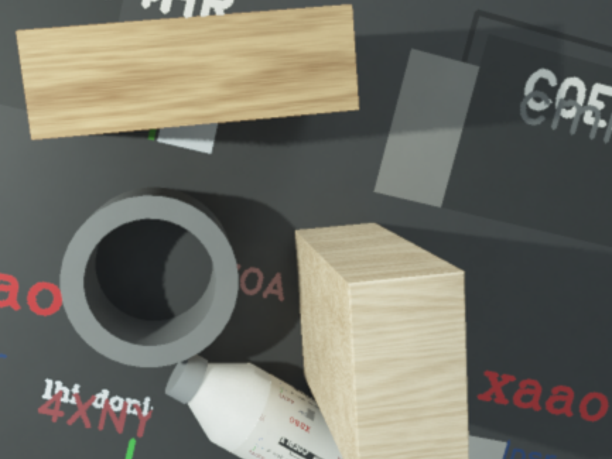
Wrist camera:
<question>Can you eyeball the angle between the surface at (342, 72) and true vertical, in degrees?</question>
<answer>Approx. 90°.</answer>
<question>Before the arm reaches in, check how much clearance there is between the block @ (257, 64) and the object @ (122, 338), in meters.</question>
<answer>Approx. 0.038 m.</answer>
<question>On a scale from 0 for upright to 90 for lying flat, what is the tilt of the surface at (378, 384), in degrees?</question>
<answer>Approx. 90°.</answer>
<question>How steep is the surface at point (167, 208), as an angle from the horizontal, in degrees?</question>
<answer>Approx. 0°.</answer>
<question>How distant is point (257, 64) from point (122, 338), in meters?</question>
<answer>Approx. 0.184 m.</answer>
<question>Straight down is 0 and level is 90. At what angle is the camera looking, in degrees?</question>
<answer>Approx. 14°.</answer>
